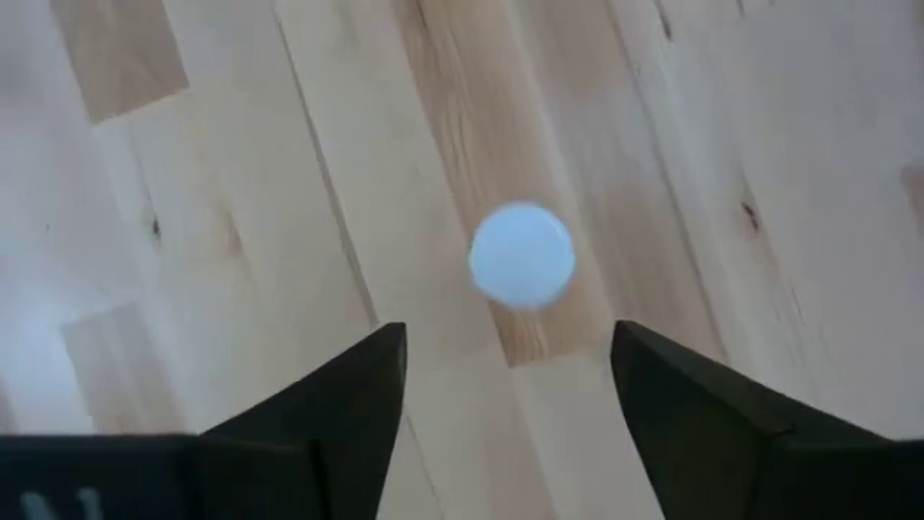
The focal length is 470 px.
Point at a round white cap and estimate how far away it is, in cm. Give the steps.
Location: (521, 253)
Opposite edges: (474, 234), (570, 277)
Size in pixels = sqrt((570 - 474)^2 + (277 - 234)^2) = 105 px
Physical size ≈ 2.6 cm
Distance from the camera = focal length * physical size / size in pixels = 470 * 2.6 / 105 = 11.6 cm
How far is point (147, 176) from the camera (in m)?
0.19
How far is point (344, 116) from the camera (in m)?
0.18
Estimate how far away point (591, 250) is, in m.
0.18
